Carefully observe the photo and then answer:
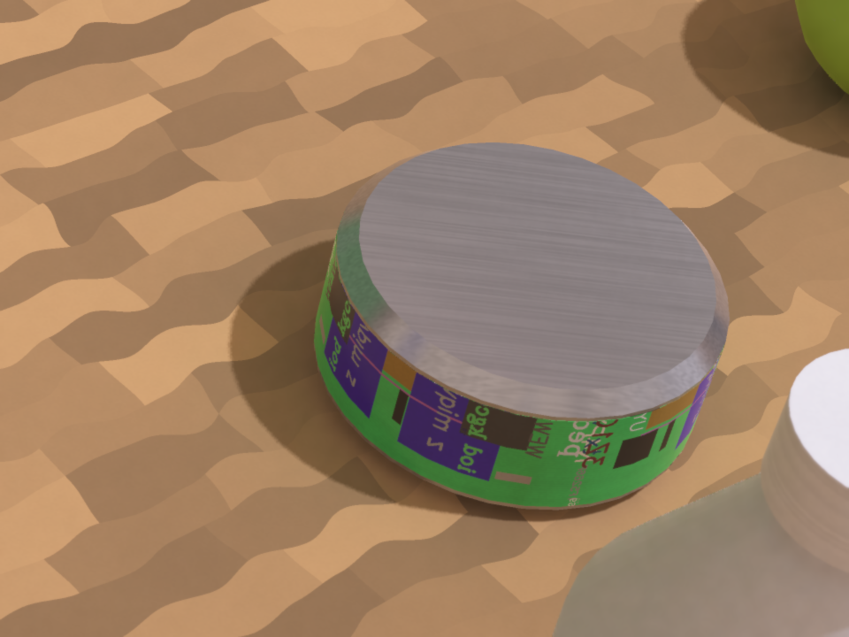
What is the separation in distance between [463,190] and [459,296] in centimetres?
3.4

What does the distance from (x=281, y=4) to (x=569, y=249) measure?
0.14 metres

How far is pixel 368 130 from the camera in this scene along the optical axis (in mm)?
643

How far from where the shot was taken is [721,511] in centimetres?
36.4

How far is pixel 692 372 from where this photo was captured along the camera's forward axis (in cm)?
55.3

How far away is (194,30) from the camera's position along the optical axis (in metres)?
0.66

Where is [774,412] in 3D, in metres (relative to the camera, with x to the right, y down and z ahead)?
(0.078, 0.021, 0.599)

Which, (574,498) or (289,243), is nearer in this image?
(574,498)

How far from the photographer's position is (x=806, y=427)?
34.3 cm

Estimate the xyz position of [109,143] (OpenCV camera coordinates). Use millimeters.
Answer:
(-73, -40, 620)

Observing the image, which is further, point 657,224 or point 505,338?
point 657,224

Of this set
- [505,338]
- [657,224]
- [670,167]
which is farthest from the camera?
[670,167]

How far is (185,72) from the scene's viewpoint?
645 mm

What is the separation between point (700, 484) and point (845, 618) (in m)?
0.23

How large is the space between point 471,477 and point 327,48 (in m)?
0.15

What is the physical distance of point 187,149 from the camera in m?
0.62

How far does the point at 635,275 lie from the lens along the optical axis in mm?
568

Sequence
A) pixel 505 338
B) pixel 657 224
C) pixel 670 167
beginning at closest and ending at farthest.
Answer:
pixel 505 338 → pixel 657 224 → pixel 670 167

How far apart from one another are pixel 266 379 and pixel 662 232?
0.09m

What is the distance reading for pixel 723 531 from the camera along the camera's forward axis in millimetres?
360

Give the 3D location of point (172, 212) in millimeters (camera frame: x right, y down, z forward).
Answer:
(-57, -24, 606)

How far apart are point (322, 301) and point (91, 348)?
0.05 metres

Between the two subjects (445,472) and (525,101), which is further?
(525,101)
